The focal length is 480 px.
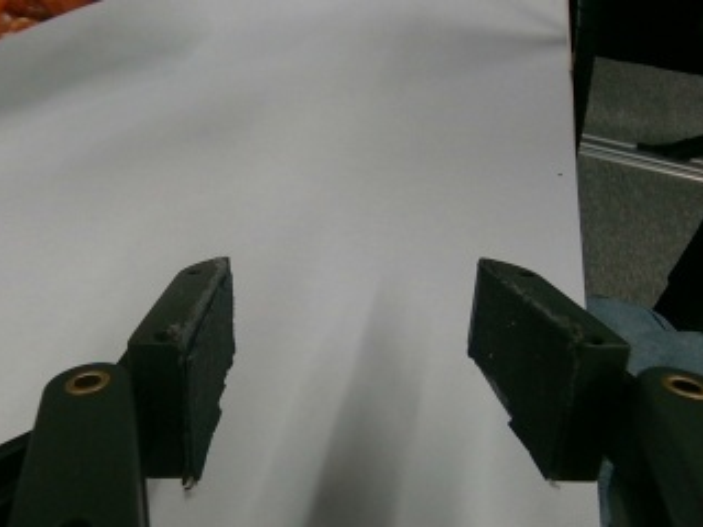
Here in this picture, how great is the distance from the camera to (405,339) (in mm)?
152

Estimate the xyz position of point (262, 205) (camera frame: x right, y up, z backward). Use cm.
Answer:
(-3.4, 2.2, -18.0)

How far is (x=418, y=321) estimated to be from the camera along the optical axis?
156mm

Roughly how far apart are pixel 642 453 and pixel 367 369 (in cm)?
8.6

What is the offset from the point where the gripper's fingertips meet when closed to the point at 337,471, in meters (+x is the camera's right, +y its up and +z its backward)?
(-0.005, -0.049, -0.013)

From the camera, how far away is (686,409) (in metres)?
0.065

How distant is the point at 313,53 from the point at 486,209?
0.418 feet

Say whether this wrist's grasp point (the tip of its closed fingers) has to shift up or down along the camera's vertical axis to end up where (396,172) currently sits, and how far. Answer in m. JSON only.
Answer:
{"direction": "up", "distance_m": 0.044}

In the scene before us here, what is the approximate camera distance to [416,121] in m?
0.220

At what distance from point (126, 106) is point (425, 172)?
0.137m

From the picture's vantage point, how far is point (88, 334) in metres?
0.141

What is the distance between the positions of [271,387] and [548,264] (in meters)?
0.108

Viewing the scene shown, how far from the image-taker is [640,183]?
1.168 metres

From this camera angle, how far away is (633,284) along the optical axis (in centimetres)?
98.9

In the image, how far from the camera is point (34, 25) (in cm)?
24.3

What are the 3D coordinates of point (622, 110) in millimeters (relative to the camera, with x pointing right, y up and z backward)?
(716, 405, -1319)

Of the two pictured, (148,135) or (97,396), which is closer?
(97,396)

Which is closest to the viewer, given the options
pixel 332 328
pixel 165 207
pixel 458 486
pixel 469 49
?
pixel 458 486

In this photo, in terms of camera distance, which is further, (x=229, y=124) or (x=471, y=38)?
(x=471, y=38)

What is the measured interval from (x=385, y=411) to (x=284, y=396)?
2.9cm

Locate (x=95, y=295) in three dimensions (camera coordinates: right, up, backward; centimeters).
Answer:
(-8.4, -1.1, -14.9)

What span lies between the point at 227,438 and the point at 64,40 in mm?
229

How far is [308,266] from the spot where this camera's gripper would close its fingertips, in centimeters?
5.4

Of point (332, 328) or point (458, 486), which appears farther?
point (332, 328)

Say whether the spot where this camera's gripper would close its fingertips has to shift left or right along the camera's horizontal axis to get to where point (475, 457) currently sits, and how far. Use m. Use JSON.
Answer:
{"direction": "right", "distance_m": 0.033}

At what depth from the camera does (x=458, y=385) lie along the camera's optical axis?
0.145 meters

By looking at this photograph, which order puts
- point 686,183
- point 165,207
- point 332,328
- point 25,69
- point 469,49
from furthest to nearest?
point 686,183 → point 469,49 → point 25,69 → point 165,207 → point 332,328
